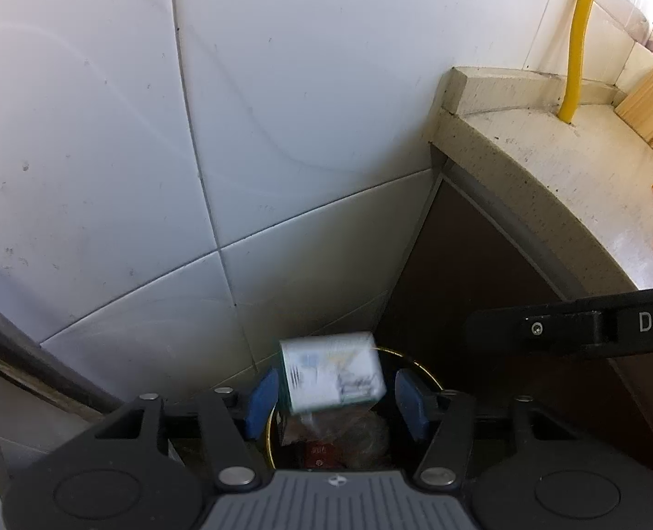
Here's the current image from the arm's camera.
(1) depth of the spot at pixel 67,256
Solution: Relative to the camera, the spot at pixel 67,256 sits at a depth of 16.5 centimetres.
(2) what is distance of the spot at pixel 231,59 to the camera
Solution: The range from the camera to the spot at pixel 231,59 is 14.7 centimetres.
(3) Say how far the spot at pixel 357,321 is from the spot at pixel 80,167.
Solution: The straight-line distance between the spot at pixel 357,321 and the spot at pixel 80,167 is 45.0 centimetres.
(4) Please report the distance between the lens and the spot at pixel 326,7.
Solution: From where the picture was taken, the spot at pixel 326,7 is about 14.7 centimetres away.
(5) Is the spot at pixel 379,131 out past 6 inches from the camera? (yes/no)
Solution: Yes.
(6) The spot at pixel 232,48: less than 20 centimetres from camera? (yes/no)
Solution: Yes.
